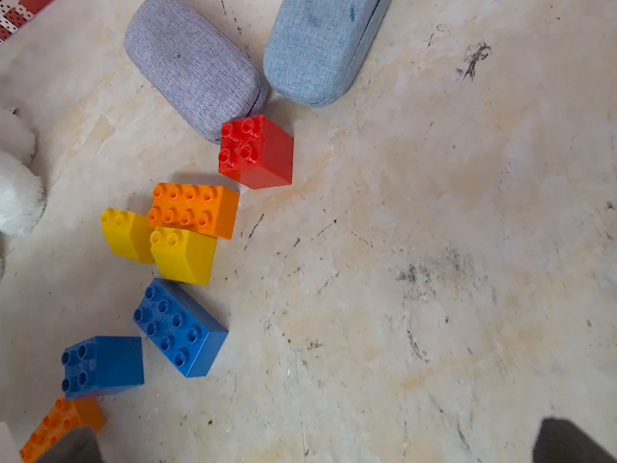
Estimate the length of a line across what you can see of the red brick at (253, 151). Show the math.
Real size ≈ 4.9 cm
Edge pixels: (220, 150), (293, 153)
Size in pixels = sqrt((293 - 220)^2 + (153 - 150)^2) = 73 px
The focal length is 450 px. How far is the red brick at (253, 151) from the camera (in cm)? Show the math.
Depth = focal length * real size / size in pixels = 450 * 4.9 / 73 = 30.2 cm
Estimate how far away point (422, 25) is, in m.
0.291
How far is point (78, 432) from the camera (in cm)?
9.1
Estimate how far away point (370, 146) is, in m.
0.287
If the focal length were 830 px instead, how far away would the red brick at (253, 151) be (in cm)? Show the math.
Depth = focal length * real size / size in pixels = 830 * 4.9 / 73 = 55.7 cm
